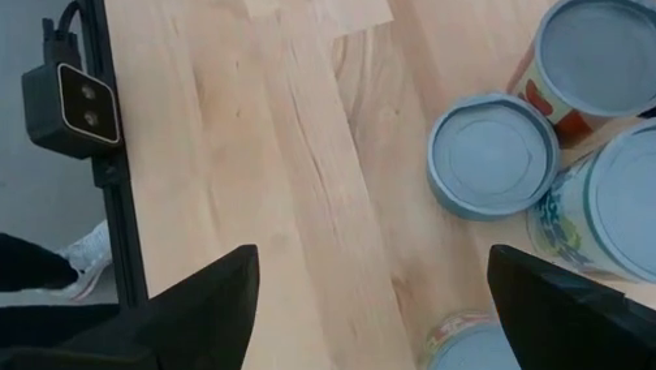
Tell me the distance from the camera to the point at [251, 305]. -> Roughly 9.7 centimetres.
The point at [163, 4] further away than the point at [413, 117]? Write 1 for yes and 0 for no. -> 1
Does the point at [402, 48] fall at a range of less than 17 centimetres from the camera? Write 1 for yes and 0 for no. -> 0
